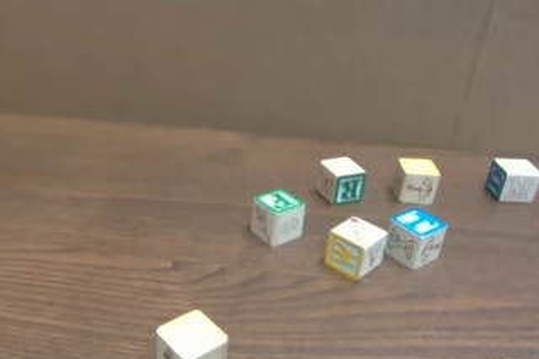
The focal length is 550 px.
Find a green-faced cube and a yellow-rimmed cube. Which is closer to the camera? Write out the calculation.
Green-faced cube: pixel (277, 222), depth ≈ 41.6 cm
Yellow-rimmed cube: pixel (416, 182), depth ≈ 47.9 cm
Compare the depths: 41.6 < 47.9
Closer: green-faced cube
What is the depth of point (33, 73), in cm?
66.3
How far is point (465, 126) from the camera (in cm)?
58.3
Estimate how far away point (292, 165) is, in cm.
55.5
